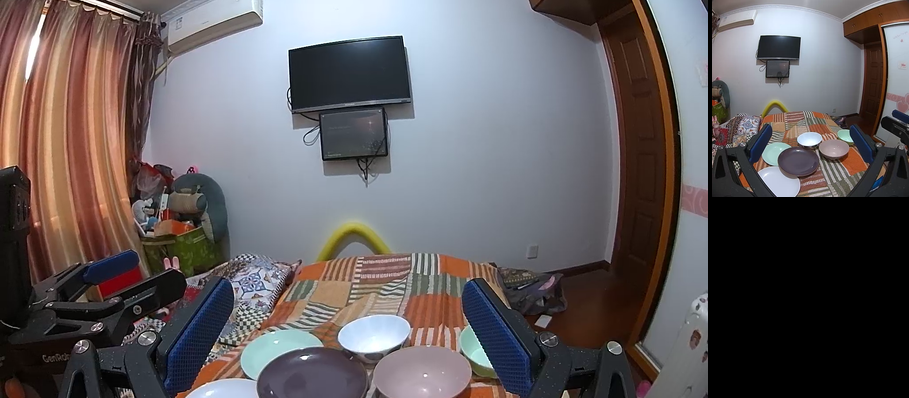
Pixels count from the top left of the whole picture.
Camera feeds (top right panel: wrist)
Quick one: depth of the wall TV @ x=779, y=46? 1314 millimeters
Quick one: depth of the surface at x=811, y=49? 1590 millimeters
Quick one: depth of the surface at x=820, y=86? 1829 millimeters
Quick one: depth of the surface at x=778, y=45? 1304 millimeters
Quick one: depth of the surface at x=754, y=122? 744 millimeters
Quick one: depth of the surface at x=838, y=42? 1761 millimeters
